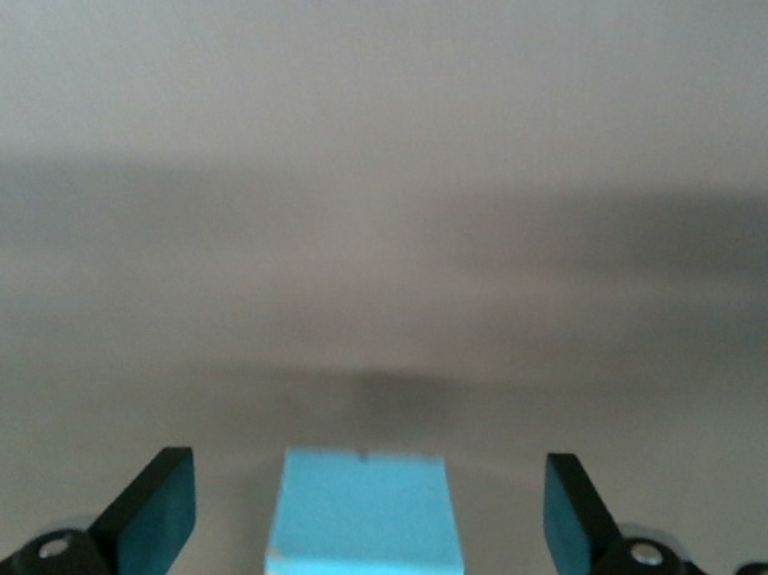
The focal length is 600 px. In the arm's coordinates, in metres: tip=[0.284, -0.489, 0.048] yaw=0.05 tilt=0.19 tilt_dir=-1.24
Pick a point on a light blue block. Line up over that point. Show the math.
Light blue block: pixel (367, 535)
Spot straight below the gripper: (370, 482)
Error right in the picture ≈ -0.001 m
Error up in the picture ≈ -0.004 m
Picture right, in the arm's axes = (cos(yaw), sin(yaw)) = (cos(0.05), sin(0.05)) = (0.999, 0.050)
Picture up, in the arm's axes = (-sin(yaw), cos(yaw)) = (-0.050, 0.999)
Move = error right · picture right + error up · picture up = -0.001 · (0.999, 0.050) + (-0.004) · (-0.050, 0.999) = (-0.001, -0.004) m
Target = tip + move = (0.284, -0.489) + (-0.001, -0.004) = (0.283, -0.493) m
Length of the move = √((-0.001)² + (-0.004)²) = 0.004 m
Already lined up (within 0.02 m)? 0.004 < 0.02, so yes
